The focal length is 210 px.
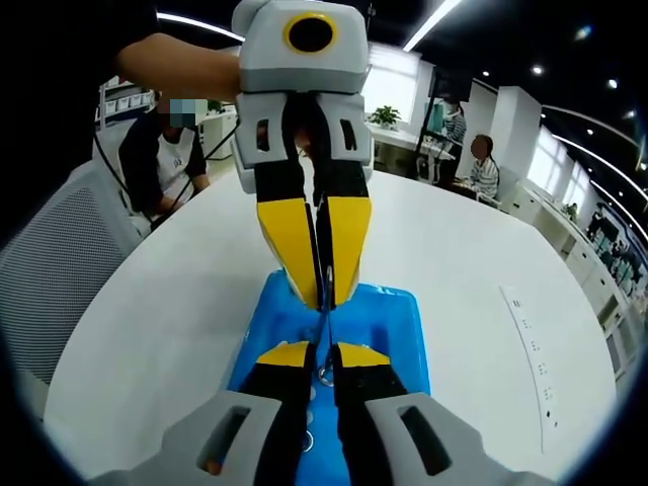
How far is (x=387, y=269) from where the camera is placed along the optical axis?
0.27m

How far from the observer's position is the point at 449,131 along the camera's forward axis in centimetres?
139.8

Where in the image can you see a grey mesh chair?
(61,274)

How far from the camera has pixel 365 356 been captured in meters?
0.09

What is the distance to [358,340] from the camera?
7.18 inches

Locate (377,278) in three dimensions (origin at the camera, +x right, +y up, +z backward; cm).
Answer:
(6.3, -3.8, -25.6)

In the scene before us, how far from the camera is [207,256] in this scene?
0.793 ft

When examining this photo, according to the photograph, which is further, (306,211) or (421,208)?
(421,208)

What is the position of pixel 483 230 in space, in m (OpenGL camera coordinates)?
(0.399, 0.044, -0.433)

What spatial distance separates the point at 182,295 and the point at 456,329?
0.31 meters

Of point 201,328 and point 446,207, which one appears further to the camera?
point 446,207

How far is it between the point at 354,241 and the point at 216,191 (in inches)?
15.29

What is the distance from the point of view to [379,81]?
116.66 inches

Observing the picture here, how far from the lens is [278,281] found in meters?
0.17

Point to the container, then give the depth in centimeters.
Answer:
(395, 315), 17.6 centimeters

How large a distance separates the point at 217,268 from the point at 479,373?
1.056ft

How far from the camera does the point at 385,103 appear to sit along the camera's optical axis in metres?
3.18

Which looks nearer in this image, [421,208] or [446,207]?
[421,208]

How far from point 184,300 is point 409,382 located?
22.2 cm
